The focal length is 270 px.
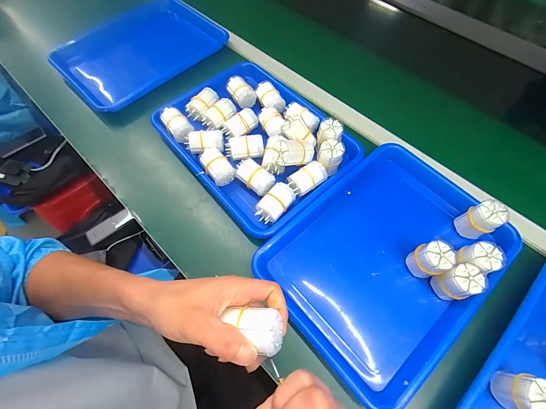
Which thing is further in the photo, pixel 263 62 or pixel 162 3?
pixel 162 3

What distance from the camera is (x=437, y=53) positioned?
748 millimetres

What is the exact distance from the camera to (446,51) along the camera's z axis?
73.5 centimetres

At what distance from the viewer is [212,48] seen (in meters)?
0.633

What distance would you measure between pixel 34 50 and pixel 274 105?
83.3 centimetres

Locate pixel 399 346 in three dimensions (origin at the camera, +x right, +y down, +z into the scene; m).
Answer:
(0.165, 0.185, 0.346)

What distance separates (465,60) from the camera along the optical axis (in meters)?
0.730

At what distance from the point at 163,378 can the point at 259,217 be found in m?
0.269

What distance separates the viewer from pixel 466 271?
0.327 metres

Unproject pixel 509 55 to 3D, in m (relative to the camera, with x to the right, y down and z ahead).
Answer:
(0.608, -0.384, 0.682)

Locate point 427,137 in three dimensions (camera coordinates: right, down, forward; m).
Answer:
(0.398, -0.174, 0.685)

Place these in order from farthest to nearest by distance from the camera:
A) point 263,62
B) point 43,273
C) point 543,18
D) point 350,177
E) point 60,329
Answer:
point 543,18 > point 263,62 > point 350,177 > point 43,273 > point 60,329

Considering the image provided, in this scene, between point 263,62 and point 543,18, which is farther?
point 543,18

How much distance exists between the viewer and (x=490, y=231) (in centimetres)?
37.9

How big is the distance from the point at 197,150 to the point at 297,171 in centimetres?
17.9

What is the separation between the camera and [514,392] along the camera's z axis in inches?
11.35

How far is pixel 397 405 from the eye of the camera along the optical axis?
0.981 feet

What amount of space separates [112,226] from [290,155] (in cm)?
59.0

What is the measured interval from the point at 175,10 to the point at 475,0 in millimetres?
958

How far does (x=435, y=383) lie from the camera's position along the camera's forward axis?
348 millimetres

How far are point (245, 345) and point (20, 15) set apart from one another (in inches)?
48.84

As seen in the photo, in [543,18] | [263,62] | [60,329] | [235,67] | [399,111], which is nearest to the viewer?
[60,329]

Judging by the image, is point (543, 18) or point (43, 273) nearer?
point (43, 273)
